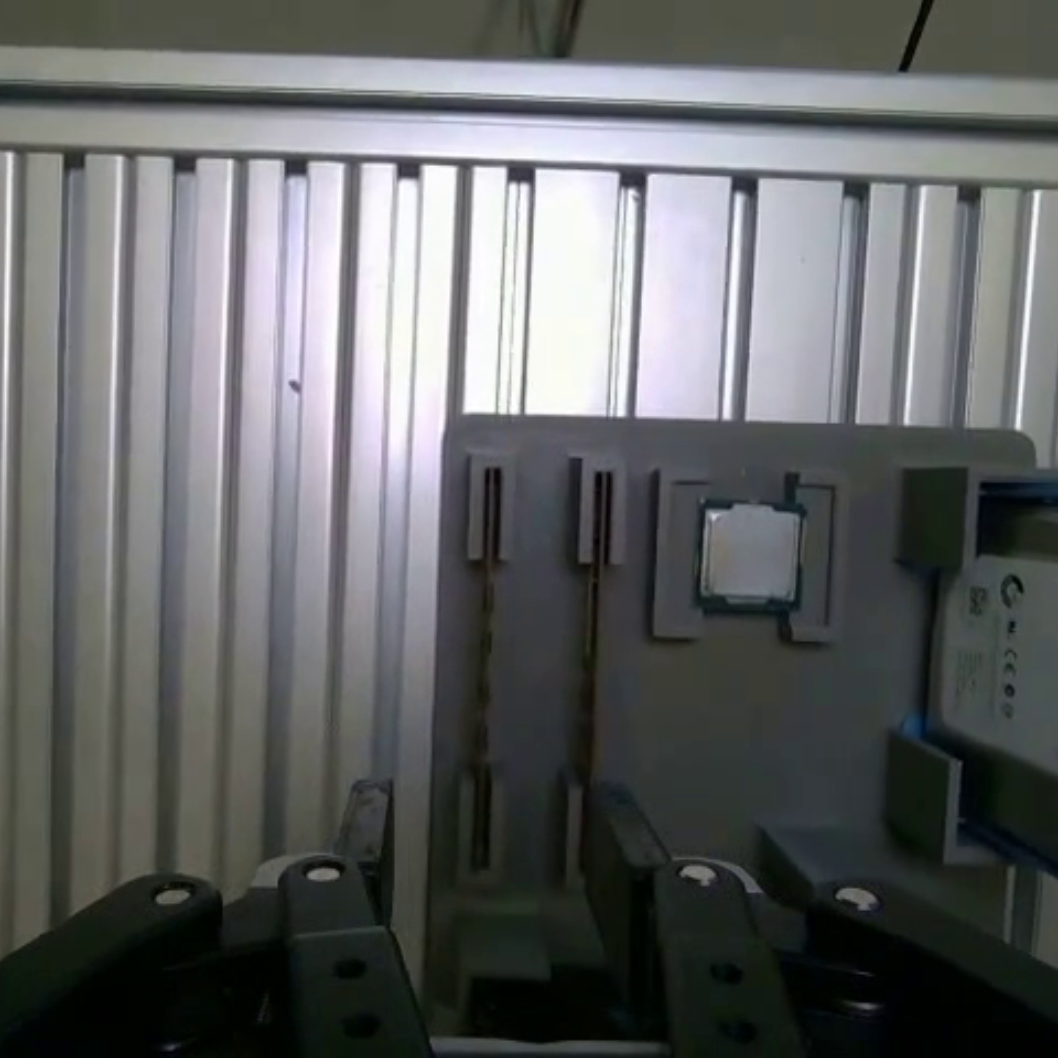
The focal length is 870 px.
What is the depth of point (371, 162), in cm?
30.4
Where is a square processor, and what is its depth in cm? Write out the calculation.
Position in the image: (748, 556)
Opposite edges: (746, 611), (752, 503)
Size in pixels = sqrt((752 - 746)**2 + (611 - 503)**2) = 108 px
Actual size ~ 3.6 cm
Depth = focal length * actual size / size in pixels = 870 * 3.6 / 108 = 29.0 cm
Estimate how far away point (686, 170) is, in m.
0.302
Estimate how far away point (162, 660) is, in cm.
31.2
